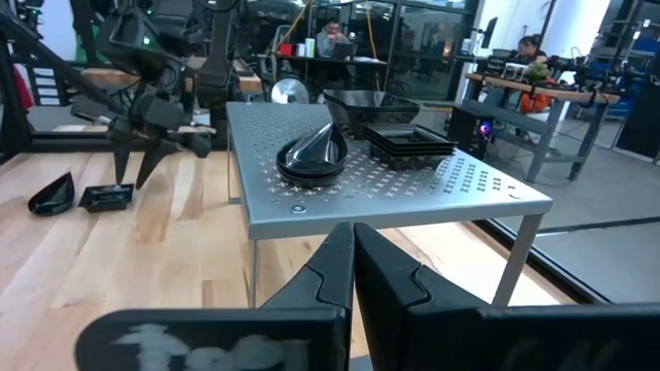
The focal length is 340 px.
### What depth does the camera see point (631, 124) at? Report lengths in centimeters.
Approx. 378.9cm

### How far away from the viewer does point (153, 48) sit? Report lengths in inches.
Approx. 17.9in

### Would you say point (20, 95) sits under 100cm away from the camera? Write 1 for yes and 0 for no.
1

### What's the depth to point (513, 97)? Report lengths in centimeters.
Approx. 347.9cm

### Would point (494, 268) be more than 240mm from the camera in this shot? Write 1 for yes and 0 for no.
1

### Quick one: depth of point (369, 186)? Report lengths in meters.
Approx. 0.245m

